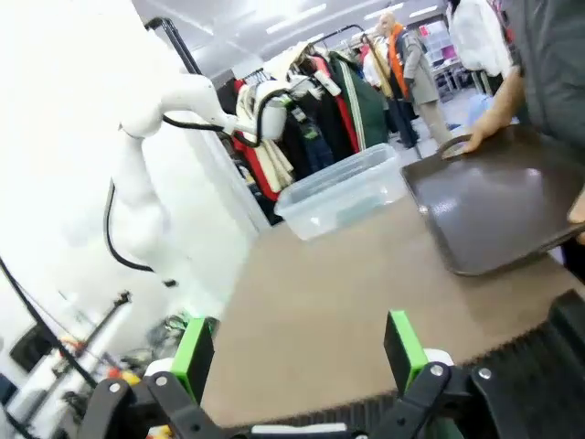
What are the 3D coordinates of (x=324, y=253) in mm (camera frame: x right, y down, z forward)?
(68, 58, 718)

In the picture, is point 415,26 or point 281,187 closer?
point 281,187

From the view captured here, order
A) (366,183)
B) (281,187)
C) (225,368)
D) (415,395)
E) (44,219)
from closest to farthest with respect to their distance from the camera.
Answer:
(415,395) → (225,368) → (366,183) → (44,219) → (281,187)

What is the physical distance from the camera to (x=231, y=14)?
336.5 cm

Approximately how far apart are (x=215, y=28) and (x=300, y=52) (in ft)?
8.232

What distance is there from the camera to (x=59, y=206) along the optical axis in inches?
63.04

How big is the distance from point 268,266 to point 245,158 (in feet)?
4.768

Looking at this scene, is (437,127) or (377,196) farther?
(437,127)

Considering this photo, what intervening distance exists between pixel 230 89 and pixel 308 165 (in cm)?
70.9

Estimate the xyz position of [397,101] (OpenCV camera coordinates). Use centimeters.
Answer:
(107.0, -129.5, 311.1)

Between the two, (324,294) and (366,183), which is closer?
(324,294)

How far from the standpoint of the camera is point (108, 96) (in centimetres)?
179.0

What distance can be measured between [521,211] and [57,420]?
116.3 centimetres

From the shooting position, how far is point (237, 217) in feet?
6.806

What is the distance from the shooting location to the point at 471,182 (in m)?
0.516

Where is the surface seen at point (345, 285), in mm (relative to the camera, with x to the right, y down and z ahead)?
(92, 103, 571)

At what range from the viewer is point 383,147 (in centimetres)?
86.7

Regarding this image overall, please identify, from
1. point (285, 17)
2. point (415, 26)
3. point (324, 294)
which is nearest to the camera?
point (324, 294)

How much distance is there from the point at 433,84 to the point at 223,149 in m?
2.145

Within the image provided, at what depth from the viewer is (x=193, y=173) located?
1939 mm

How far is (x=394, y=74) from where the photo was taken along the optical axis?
117.91 inches

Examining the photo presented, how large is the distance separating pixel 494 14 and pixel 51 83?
2960 millimetres

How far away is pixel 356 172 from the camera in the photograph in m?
0.909
